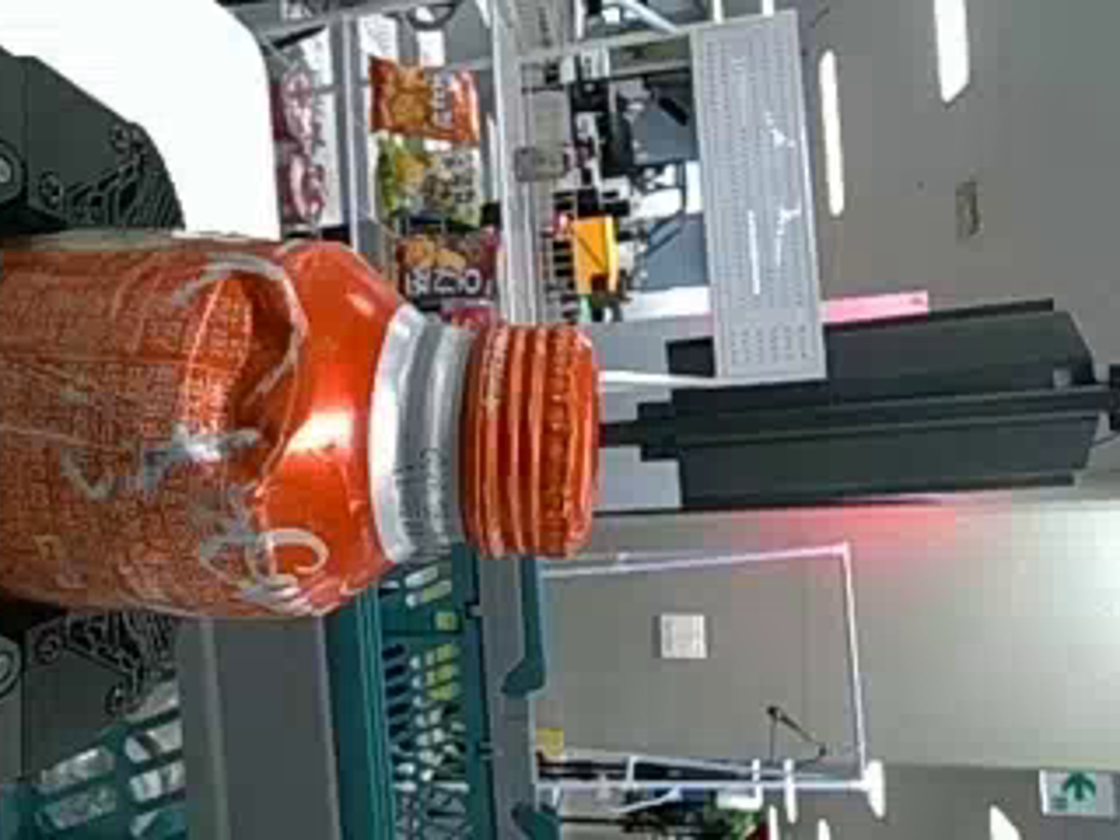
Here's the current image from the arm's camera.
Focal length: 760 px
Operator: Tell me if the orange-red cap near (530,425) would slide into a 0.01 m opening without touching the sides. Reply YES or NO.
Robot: NO
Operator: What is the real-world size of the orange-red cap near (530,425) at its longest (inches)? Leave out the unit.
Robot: 1.5
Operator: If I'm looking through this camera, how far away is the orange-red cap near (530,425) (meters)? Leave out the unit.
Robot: 0.125
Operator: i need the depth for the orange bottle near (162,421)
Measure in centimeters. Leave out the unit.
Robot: 11.8
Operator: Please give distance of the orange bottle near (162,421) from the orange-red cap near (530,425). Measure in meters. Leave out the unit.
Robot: 0.058
